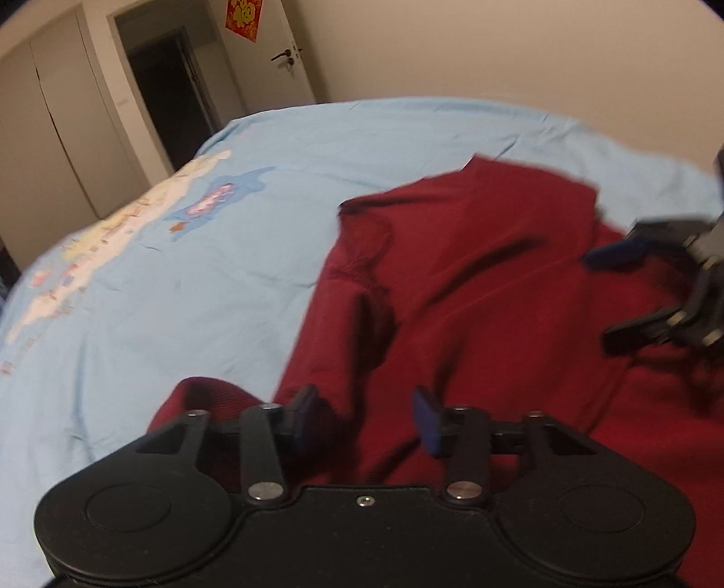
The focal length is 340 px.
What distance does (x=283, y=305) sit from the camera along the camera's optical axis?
297mm

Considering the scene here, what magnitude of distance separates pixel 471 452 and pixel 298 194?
1.530 feet

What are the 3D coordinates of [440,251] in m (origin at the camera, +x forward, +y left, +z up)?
(0.272, -0.060, 0.049)

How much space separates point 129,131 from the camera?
1773 mm

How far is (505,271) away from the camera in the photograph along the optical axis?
23.5cm

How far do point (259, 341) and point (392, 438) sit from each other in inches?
6.18

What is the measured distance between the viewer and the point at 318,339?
194 millimetres

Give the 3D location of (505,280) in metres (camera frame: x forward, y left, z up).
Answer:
(0.227, -0.098, 0.022)

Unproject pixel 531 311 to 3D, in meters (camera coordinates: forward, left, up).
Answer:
(0.201, -0.106, 0.000)

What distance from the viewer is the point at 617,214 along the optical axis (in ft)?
0.90

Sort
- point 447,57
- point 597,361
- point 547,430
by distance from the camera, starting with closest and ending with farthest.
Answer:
1. point 547,430
2. point 597,361
3. point 447,57

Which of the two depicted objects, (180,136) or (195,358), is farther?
(180,136)

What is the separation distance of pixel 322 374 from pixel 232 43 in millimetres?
2851

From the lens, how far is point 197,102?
316.2 centimetres

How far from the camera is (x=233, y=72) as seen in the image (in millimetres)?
2100

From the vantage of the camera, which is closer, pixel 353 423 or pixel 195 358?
pixel 353 423

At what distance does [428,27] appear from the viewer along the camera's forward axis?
125.6 cm

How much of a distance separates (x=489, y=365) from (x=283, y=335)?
0.533 ft

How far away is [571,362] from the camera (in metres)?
0.17

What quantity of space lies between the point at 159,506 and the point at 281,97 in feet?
8.32

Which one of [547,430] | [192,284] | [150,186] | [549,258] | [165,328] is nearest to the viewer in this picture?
[547,430]

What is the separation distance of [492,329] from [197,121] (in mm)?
4348

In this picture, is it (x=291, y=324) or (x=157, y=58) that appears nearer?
(x=291, y=324)
